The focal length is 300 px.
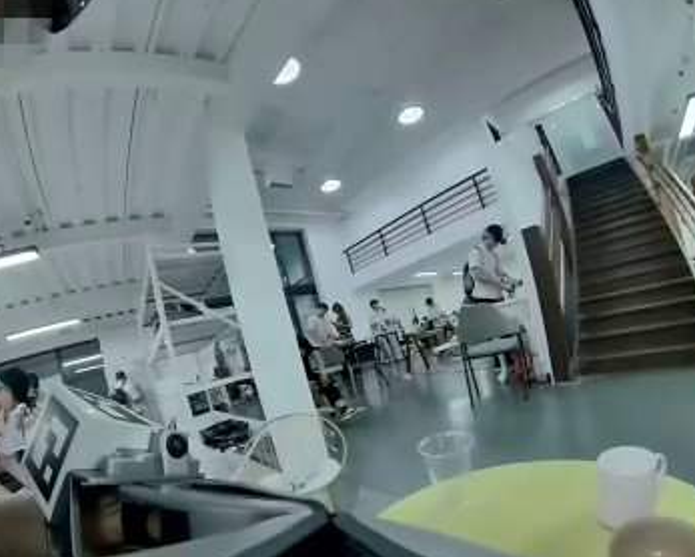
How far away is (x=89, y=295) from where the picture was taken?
3.850 metres

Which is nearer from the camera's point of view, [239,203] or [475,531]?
[475,531]

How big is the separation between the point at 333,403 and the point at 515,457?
1.854 meters

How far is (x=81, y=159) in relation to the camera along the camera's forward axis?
6.000 feet

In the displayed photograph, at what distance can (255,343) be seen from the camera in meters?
1.714

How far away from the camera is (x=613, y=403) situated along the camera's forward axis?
1428 mm

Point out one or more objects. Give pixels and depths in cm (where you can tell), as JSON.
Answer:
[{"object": "white cup", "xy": [629, 483]}, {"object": "yellow table", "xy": [519, 523], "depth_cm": 32.1}]

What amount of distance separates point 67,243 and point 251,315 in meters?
2.284

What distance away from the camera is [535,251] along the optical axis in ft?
7.630

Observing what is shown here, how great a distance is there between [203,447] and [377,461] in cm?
113.8

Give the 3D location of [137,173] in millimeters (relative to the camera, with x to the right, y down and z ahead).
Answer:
(-1714, -973, 2286)

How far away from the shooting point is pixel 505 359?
271.2cm

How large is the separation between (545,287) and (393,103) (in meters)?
5.376

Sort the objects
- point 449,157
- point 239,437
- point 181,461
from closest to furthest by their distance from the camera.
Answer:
point 181,461
point 239,437
point 449,157

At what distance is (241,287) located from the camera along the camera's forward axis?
177.4 cm

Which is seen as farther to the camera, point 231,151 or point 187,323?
point 231,151

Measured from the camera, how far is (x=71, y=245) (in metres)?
2.375

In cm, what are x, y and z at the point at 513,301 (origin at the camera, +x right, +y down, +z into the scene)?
(145.3, 14.3, 250.9)
